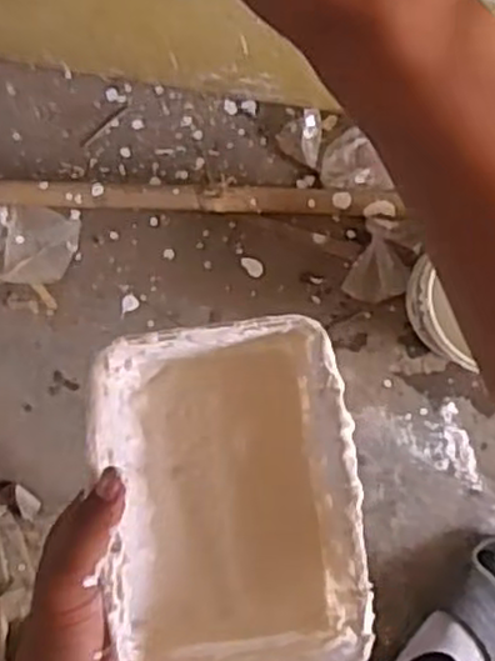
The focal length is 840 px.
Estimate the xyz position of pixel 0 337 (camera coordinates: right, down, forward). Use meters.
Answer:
(-0.342, 0.010, 1.154)

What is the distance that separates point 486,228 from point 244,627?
27.4 centimetres

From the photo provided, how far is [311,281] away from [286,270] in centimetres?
3.7

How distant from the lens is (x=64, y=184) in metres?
1.100

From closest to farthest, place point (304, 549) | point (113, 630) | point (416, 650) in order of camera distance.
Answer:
point (113, 630), point (304, 549), point (416, 650)

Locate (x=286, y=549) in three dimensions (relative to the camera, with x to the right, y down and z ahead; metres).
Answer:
(0.020, 0.115, 0.449)

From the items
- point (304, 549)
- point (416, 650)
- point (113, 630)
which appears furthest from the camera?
point (416, 650)

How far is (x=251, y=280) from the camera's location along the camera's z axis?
1.141m

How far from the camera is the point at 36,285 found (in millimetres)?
1151

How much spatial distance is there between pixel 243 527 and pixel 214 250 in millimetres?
725

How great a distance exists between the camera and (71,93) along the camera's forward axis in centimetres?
113.9

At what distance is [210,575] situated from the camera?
453 mm

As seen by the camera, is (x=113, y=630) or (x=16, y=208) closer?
(x=113, y=630)

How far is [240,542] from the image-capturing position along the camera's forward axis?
0.451 meters

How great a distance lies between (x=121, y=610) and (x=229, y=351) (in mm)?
144

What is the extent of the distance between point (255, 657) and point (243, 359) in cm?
15.0

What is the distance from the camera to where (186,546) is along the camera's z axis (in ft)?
1.494

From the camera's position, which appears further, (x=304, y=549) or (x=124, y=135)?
(x=124, y=135)

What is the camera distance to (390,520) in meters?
1.142

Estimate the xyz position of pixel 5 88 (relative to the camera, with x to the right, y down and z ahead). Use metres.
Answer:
(-0.337, -0.338, 1.145)

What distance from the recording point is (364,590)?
40.7 cm

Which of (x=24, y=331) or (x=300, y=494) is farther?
(x=24, y=331)

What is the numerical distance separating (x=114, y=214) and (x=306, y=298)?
28.6cm
